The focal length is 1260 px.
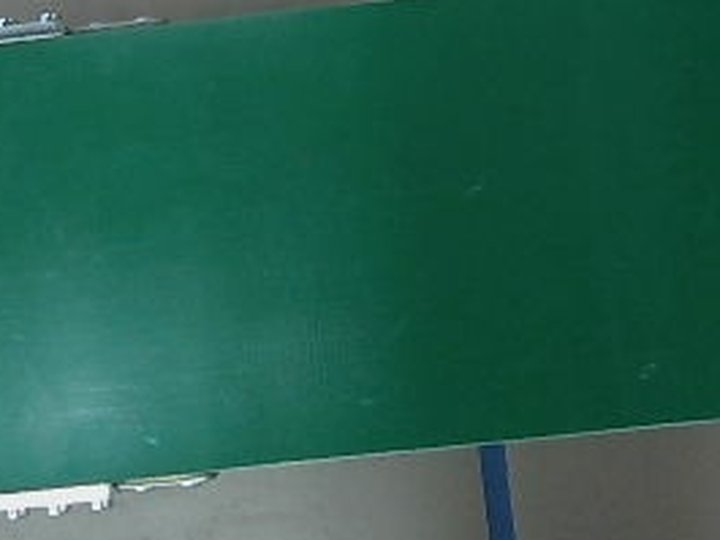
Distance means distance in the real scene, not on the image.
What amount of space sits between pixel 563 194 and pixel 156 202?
13.5 cm

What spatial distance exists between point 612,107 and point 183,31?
0.144 m

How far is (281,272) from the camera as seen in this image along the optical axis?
0.417 m

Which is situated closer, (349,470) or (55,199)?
(55,199)

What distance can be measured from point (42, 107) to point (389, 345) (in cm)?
14.1

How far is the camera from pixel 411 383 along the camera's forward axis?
0.415m

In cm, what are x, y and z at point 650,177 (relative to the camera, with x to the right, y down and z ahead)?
(9.5, -3.0, 41.8)

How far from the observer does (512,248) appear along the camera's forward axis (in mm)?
417

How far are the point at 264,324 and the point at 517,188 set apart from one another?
0.095 metres

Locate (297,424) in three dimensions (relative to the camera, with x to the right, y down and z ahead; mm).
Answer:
(-21, 51, 414)

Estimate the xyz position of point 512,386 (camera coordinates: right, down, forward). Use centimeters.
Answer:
(5.0, 3.8, 41.5)

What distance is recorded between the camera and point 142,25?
41.8 centimetres

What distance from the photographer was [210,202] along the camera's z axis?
0.418 metres

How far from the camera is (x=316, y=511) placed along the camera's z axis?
48.4 cm

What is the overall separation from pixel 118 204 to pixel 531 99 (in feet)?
0.464

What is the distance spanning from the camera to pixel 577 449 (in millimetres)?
485

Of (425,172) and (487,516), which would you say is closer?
(425,172)

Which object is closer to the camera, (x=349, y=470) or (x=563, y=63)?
(x=563, y=63)

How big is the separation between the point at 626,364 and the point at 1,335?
20.7cm

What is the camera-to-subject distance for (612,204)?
418 millimetres

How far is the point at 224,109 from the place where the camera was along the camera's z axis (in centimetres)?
41.8
